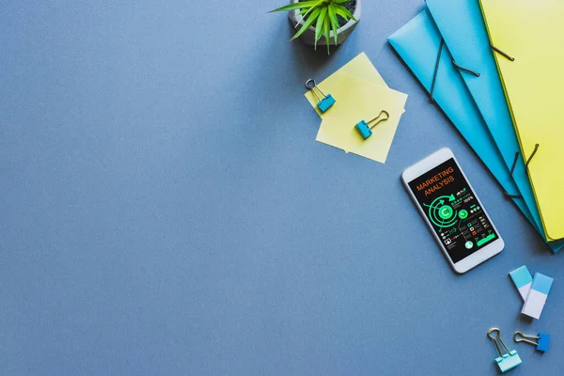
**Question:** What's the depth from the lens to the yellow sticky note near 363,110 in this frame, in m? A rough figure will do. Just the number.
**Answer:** 1.00

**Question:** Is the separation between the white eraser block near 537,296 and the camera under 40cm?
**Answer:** no

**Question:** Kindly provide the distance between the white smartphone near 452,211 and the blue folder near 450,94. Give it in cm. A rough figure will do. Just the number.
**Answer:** 13

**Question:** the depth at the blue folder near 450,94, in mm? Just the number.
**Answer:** 993

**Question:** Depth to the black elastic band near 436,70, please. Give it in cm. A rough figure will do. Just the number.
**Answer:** 99

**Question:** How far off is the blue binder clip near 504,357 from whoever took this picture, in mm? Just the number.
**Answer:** 999

